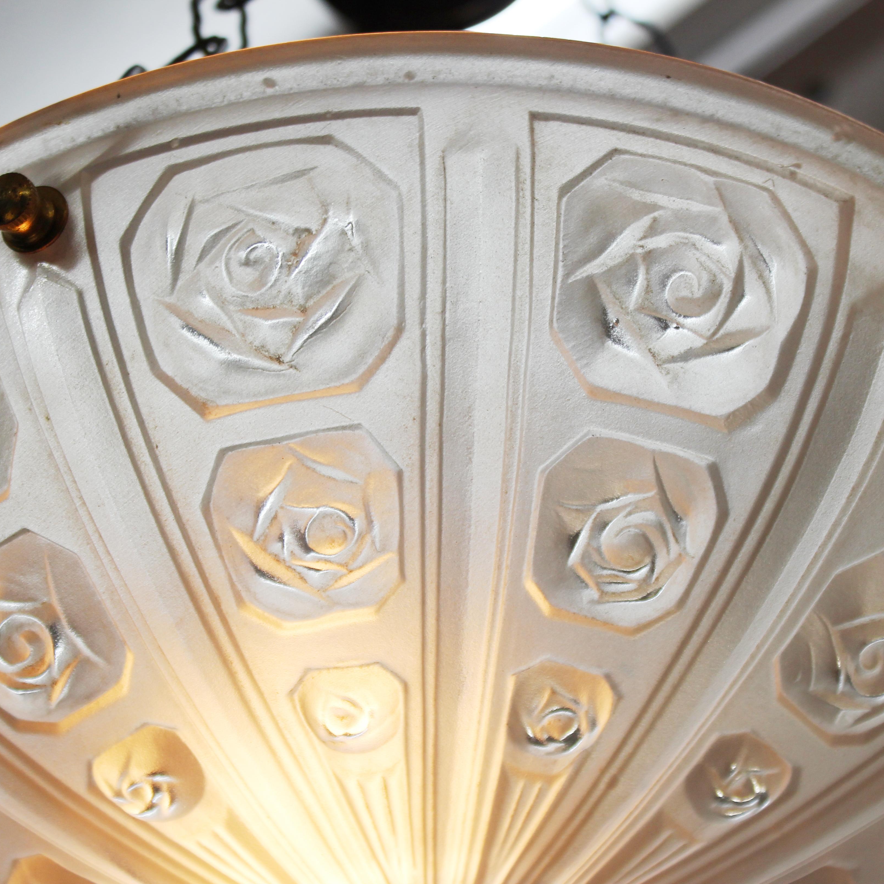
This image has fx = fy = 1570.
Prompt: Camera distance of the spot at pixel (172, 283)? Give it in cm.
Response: 39.5

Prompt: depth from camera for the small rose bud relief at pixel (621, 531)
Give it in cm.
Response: 41.1

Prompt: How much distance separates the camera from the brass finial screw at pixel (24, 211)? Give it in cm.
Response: 38.0

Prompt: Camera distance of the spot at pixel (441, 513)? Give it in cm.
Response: 40.8

